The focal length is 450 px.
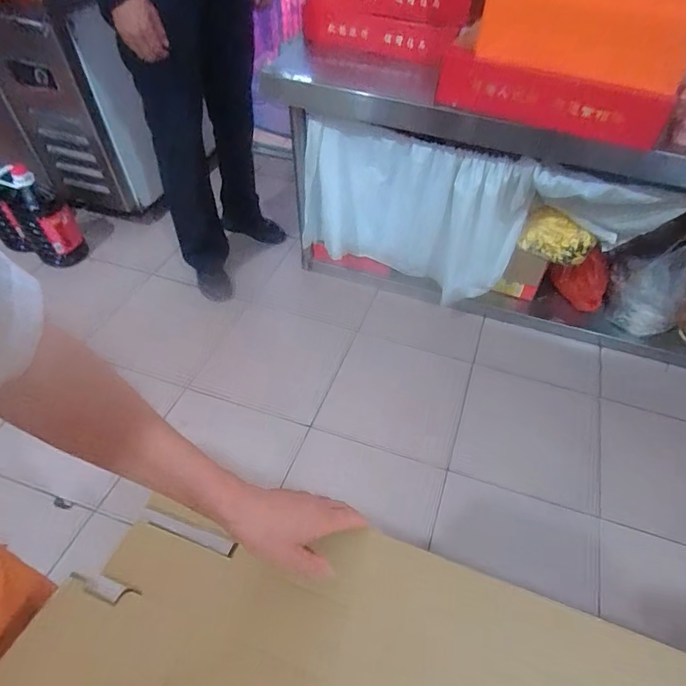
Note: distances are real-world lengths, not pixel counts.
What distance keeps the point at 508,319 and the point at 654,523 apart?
84.1 cm

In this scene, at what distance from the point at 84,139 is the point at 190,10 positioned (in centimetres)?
63.3

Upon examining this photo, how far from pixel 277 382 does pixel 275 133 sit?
1.486m

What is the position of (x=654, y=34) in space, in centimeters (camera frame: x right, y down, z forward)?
(77.4, -76.2, 111.0)

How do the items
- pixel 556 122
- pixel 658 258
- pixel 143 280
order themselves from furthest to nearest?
pixel 143 280 > pixel 658 258 > pixel 556 122

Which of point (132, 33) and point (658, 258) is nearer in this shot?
point (132, 33)

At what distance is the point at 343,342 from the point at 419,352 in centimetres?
27.3

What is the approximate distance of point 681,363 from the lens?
1.553 m

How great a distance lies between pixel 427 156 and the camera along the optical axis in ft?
4.335

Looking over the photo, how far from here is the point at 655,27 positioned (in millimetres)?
1096

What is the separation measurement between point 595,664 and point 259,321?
1.503m

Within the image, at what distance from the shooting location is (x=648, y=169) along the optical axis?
1073 millimetres

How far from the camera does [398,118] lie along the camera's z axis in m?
1.260

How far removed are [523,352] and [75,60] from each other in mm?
1753

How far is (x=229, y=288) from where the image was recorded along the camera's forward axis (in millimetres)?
1780

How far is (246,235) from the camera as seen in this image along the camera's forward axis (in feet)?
6.639

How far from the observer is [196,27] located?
1472 millimetres

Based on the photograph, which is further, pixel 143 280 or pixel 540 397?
pixel 143 280

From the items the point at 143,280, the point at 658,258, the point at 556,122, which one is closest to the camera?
the point at 556,122

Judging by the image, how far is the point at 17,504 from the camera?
1.194m

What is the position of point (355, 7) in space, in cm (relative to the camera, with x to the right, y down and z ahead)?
(4.1, -100.4, 140.4)

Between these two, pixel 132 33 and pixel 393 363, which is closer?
pixel 132 33

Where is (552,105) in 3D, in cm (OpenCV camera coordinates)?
(48.5, -54.6, 104.0)
